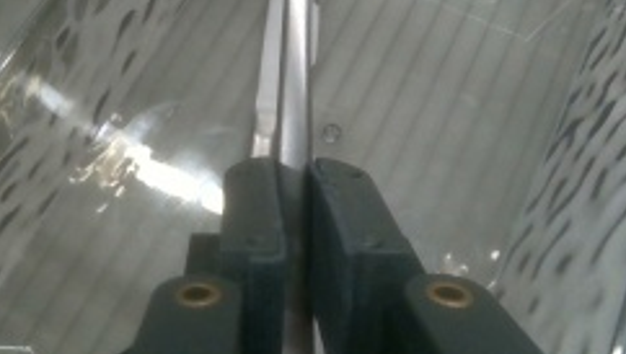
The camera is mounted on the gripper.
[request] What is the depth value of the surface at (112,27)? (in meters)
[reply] 0.163 m
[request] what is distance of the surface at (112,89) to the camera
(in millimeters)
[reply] 185 mm
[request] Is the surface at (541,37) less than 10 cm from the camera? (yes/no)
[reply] no
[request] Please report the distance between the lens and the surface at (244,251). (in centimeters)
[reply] 7.3 cm
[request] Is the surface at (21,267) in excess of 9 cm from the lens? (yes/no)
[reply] yes
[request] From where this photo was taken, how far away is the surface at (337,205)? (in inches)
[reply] 3.3 in
